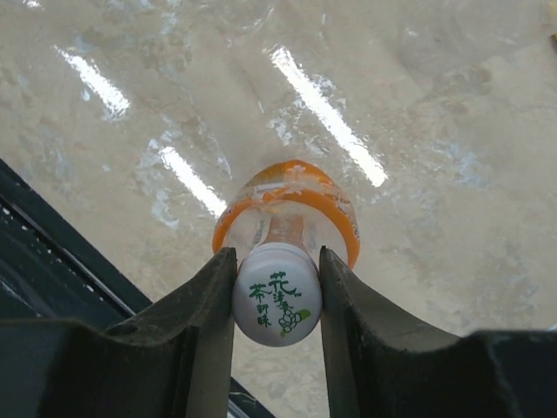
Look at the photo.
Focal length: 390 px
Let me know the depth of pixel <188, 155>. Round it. 15 inches or so.
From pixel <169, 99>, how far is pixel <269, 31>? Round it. 5 inches or so.
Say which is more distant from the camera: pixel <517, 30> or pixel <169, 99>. I think pixel <169, 99>.
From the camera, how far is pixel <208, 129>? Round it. Roughly 15 inches.
